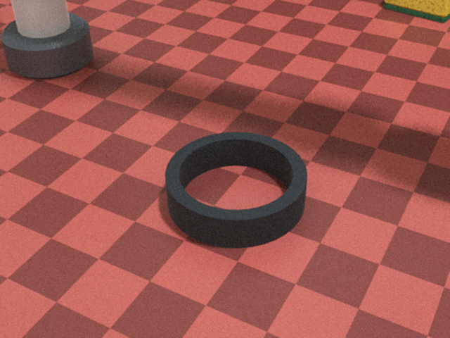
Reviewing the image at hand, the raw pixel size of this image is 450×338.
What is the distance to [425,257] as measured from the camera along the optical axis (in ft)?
1.210

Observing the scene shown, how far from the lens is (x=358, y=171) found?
0.438m

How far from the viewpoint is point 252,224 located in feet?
1.203

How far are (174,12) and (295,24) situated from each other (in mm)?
136

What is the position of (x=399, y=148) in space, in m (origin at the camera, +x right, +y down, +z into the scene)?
(0.134, -0.015, 0.459)

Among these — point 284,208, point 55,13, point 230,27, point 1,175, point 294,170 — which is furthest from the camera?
point 230,27

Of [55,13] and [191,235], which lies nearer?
[191,235]

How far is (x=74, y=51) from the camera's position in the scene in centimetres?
54.8

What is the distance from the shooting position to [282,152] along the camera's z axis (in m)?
0.417

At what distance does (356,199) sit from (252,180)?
7.4cm

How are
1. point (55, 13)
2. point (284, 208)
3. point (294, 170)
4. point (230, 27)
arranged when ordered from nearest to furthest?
point (284, 208) < point (294, 170) < point (55, 13) < point (230, 27)

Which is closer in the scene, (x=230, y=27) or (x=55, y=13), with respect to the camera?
(x=55, y=13)

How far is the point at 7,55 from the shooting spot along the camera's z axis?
55.0cm

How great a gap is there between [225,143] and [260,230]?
8.5 centimetres

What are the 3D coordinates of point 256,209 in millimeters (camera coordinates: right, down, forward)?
(20, 25, 370)

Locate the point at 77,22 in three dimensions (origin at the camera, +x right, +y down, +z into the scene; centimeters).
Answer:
(-13.9, -13.8, 56.7)

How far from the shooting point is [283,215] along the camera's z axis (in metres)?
0.374

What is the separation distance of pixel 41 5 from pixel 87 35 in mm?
51

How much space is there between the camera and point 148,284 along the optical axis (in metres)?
0.355

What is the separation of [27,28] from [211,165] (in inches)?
9.10

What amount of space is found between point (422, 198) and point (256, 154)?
12.0 cm

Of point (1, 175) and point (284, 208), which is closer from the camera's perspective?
point (284, 208)

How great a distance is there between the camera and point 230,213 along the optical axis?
0.368 m
